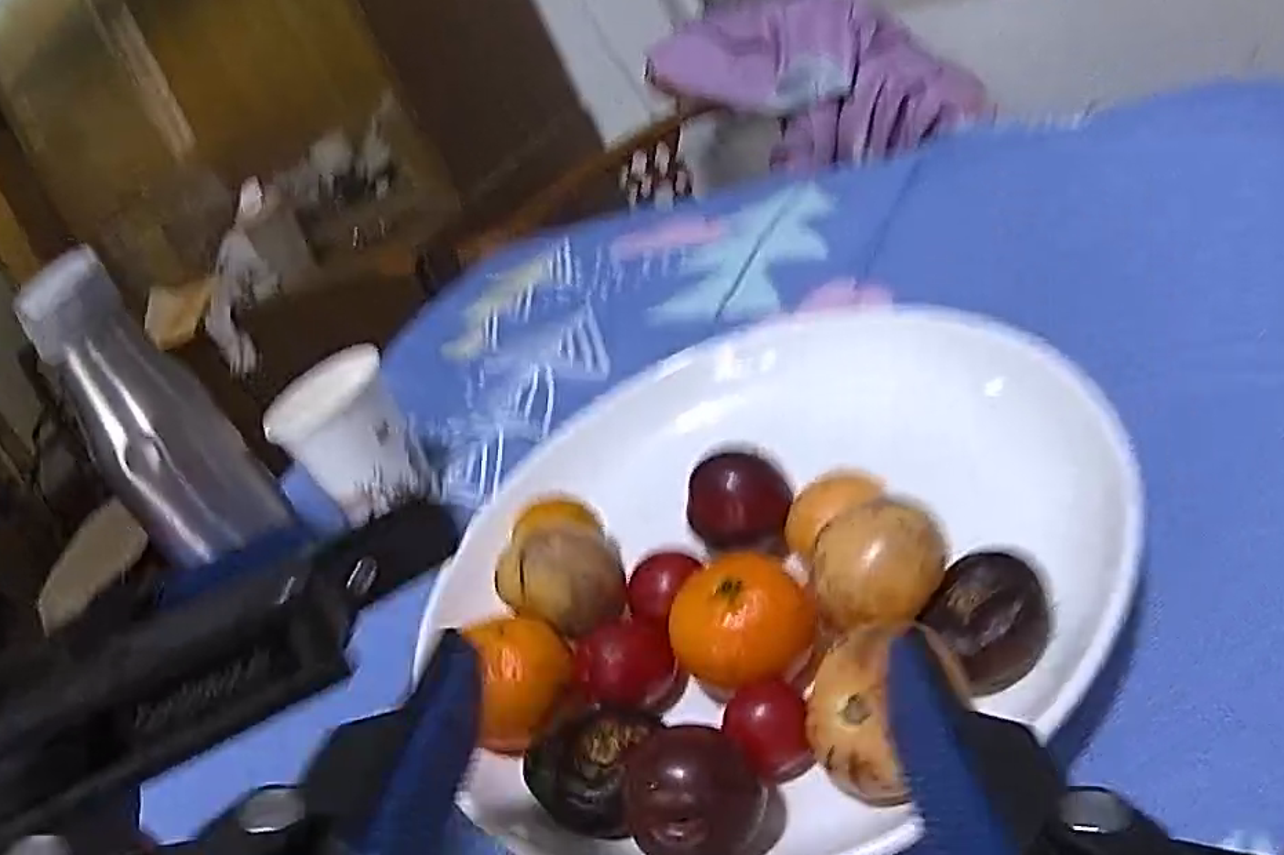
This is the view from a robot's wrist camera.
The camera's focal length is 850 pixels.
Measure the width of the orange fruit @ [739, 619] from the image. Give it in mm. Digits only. 43
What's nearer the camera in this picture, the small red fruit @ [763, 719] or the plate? small red fruit
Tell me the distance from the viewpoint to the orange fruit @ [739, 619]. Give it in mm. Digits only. 249
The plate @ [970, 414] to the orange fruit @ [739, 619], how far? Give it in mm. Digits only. 129
